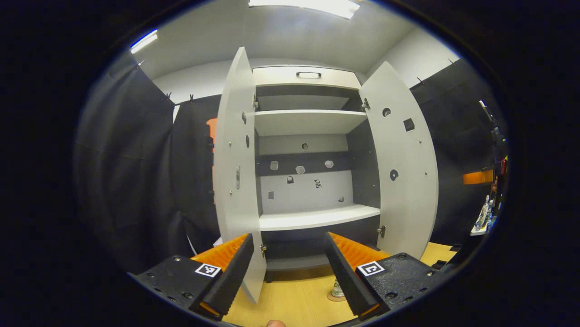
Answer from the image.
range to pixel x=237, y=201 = 25.3 cm
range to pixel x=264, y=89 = 55.2 cm
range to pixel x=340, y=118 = 56.9 cm
